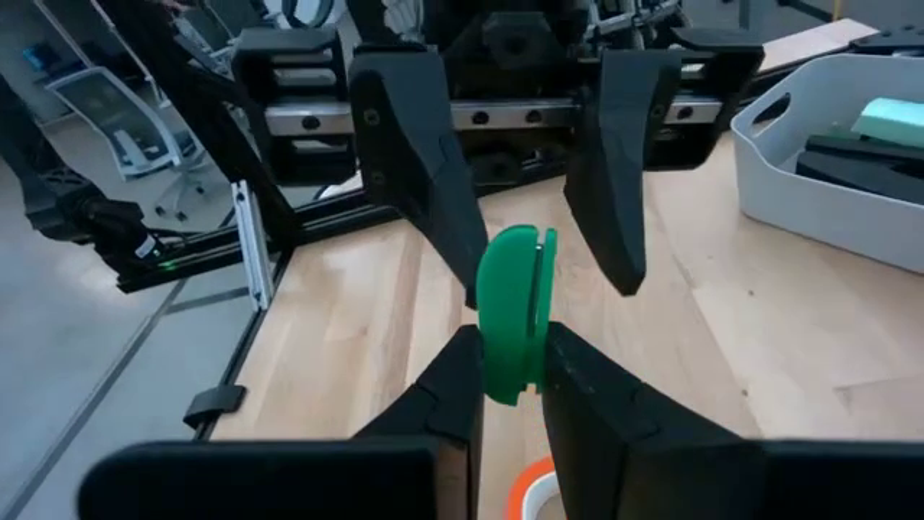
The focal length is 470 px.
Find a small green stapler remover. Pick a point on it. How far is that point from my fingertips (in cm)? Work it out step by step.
Where the fingertips would meet: at (507, 340), depth ≈ 10.9 cm
Small green stapler remover: at (508, 312), depth ≈ 9.9 cm
Forward = object depth - fingertip depth = 9.9 - 10.9 = -1.0 cm
Right of the fingertips ≈ -0.1 cm
Down from the fingertips ≈ -0.8 cm
Straight-line distance = √(forward² + right² + down²) = √((-1.0)² + (-0.1)² + (-0.8)²) = 1.3 cm
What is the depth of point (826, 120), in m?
0.397
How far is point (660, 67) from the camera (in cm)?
15.1
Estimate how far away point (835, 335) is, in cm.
29.5
